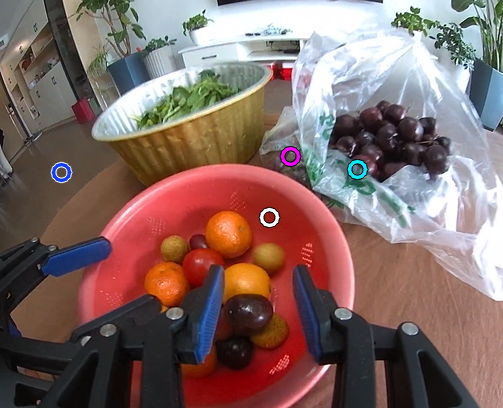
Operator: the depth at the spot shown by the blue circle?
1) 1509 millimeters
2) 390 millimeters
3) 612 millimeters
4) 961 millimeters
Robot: 1
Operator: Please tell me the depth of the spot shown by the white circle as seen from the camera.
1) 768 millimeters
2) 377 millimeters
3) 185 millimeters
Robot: 3
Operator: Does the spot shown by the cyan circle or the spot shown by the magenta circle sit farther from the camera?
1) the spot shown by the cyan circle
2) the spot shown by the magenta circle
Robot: 2
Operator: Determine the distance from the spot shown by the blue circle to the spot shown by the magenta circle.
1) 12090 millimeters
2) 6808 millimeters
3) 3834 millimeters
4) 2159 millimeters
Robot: 4
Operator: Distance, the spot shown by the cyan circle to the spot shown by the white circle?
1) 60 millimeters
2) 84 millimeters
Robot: 2
